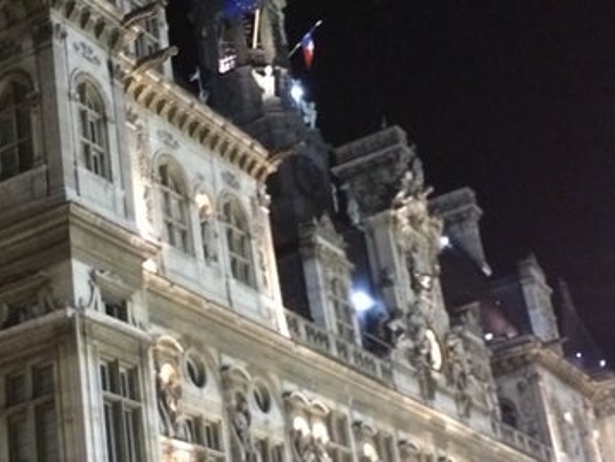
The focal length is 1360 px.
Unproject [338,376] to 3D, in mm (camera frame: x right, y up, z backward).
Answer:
(918, -4314, -40365)

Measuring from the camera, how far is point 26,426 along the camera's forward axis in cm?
2671

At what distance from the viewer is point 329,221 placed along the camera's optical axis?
44924mm

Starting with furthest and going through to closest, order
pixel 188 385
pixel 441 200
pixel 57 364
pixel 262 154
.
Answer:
pixel 441 200 → pixel 262 154 → pixel 188 385 → pixel 57 364

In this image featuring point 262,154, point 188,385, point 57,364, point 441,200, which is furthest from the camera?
point 441,200

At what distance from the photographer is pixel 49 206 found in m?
27.8

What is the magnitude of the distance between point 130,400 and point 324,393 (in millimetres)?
12514

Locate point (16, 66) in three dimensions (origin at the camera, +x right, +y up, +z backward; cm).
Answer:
(-650, 368, -3019)

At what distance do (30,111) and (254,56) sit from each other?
23332 millimetres

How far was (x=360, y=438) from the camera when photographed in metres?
40.8

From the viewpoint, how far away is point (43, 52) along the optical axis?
2975 centimetres

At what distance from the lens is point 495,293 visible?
6747cm

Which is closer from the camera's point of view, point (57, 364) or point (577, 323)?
point (57, 364)

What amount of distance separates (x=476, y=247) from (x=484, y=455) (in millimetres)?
19890

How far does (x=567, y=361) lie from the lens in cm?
6359

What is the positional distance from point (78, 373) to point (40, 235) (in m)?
3.31

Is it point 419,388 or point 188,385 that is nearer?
point 188,385

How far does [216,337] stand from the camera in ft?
113

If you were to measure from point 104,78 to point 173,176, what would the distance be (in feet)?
17.2

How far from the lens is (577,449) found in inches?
2424

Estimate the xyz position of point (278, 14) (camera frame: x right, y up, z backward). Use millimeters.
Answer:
(-1185, 8747, -55022)

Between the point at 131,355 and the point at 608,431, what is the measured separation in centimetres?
4457

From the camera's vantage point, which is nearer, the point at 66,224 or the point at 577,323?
the point at 66,224
